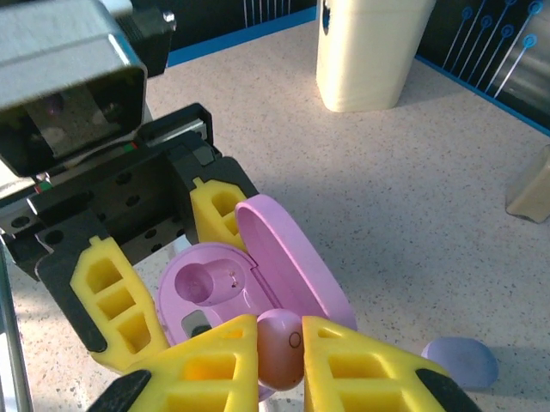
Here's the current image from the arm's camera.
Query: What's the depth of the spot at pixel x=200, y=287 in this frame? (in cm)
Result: 12.6 centimetres
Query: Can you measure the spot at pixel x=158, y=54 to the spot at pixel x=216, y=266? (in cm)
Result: 7.6 centimetres
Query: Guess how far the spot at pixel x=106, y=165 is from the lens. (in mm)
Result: 130 millimetres
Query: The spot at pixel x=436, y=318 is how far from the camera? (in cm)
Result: 33.3 centimetres
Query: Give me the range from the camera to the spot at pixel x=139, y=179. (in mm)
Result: 140 millimetres
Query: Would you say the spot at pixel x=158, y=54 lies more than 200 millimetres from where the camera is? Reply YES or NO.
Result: NO
